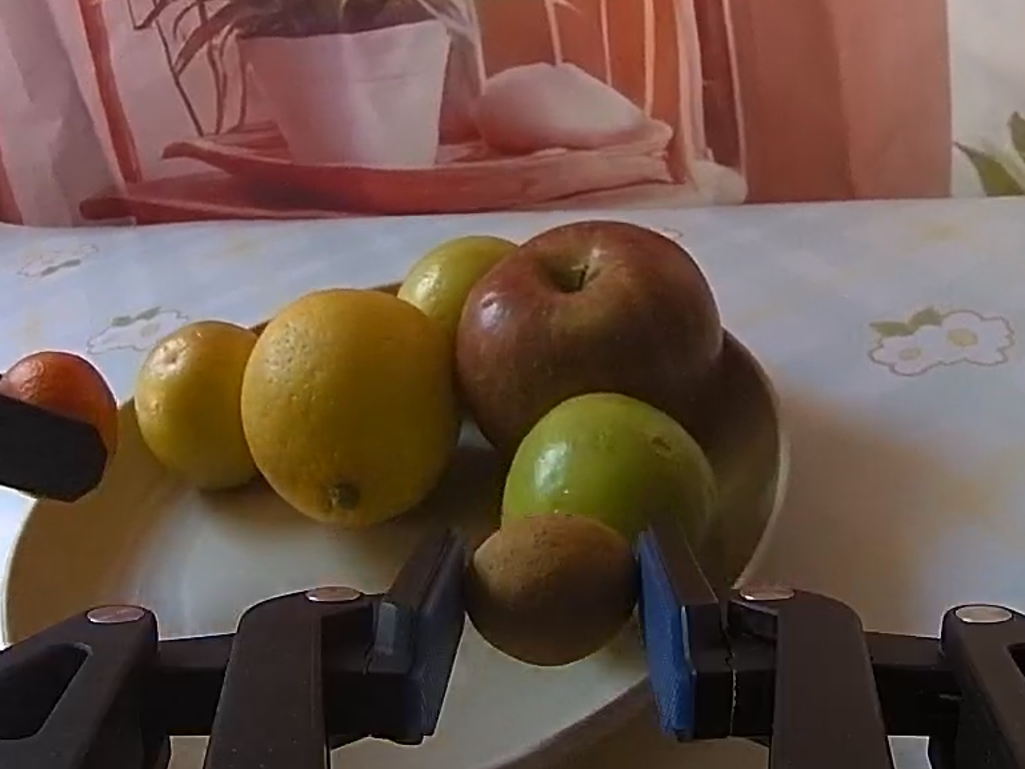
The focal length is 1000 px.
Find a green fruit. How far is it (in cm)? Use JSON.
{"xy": [621, 464], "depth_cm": 18.7}
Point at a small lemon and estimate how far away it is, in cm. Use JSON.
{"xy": [347, 392], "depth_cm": 22.3}
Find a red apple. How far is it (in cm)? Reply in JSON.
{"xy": [599, 307], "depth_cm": 22.1}
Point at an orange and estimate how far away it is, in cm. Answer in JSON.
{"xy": [44, 373], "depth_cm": 20.8}
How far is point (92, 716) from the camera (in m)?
0.07
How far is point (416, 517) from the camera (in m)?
0.25
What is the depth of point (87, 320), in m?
0.41
